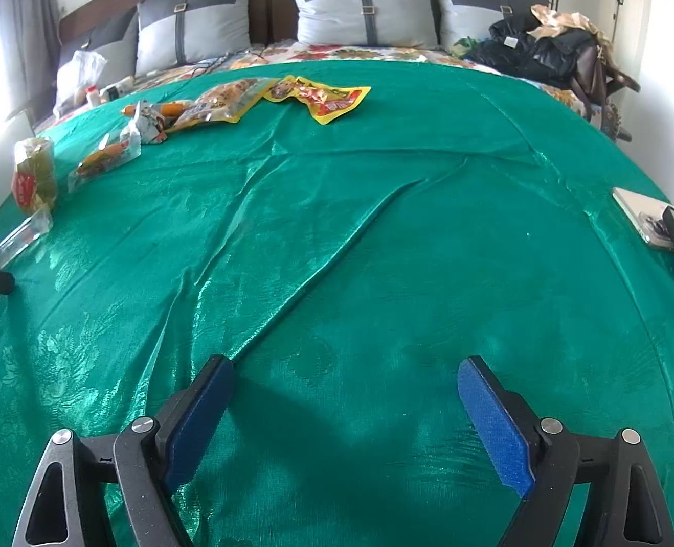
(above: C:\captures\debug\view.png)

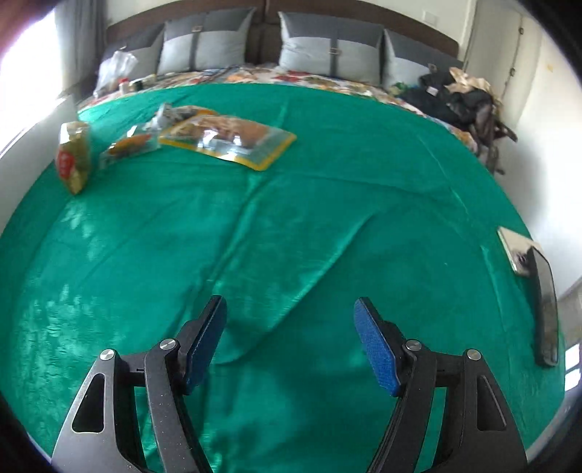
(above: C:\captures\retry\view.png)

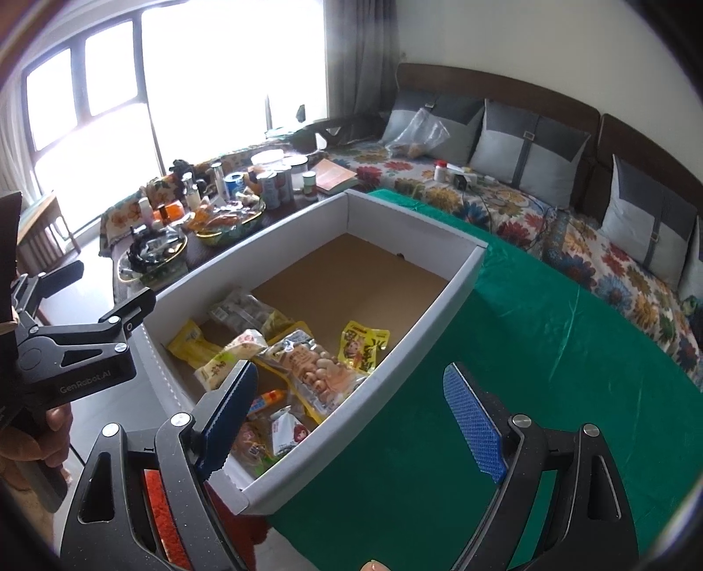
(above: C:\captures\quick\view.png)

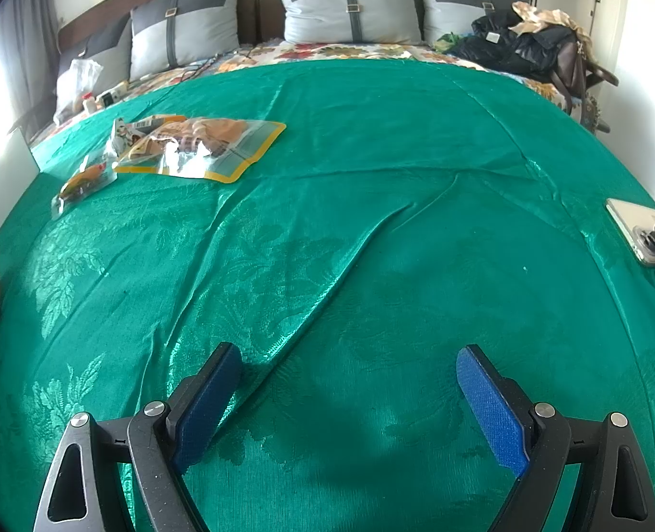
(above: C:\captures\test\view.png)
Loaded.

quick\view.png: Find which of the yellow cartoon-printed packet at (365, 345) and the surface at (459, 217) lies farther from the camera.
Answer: The surface at (459, 217).
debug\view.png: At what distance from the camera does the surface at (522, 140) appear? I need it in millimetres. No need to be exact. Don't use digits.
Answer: Two hundred forty-seven millimetres.
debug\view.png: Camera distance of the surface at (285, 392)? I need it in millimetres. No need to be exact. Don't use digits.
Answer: One hundred ten millimetres.
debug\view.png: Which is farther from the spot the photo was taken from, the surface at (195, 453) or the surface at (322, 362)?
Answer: The surface at (322, 362).
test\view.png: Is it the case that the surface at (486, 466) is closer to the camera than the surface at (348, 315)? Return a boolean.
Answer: True
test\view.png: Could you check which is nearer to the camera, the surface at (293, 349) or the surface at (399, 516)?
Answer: The surface at (399, 516).
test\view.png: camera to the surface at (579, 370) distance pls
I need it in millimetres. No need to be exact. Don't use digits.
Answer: Ninety-five millimetres.
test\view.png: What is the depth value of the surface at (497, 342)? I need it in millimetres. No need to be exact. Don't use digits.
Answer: One hundred eleven millimetres.
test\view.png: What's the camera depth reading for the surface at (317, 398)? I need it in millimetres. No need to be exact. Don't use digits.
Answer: One hundred four millimetres.
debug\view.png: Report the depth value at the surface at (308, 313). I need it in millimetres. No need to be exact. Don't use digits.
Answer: One hundred thirty-three millimetres.
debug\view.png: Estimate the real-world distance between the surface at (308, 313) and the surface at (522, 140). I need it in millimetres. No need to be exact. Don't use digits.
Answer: Two hundred sixty-six millimetres.
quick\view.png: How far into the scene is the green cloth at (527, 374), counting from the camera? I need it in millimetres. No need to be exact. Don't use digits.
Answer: Three hundred thirty-five millimetres.
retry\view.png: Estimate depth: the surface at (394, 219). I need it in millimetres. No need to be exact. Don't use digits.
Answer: One hundred eighty-one millimetres.
